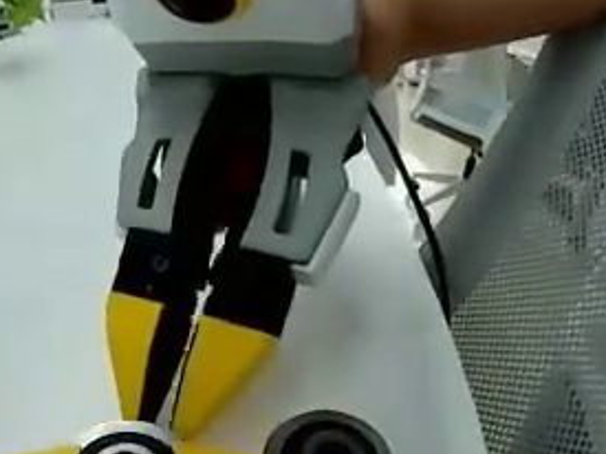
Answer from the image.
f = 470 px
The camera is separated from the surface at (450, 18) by 8.7 inches.
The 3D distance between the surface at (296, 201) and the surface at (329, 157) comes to 0.7 inches.
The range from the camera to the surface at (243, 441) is 5.9 inches.
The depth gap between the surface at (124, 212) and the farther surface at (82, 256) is 3.0 inches.
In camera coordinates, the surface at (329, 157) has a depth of 5.6 inches.
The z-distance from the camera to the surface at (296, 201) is 5.7 inches.
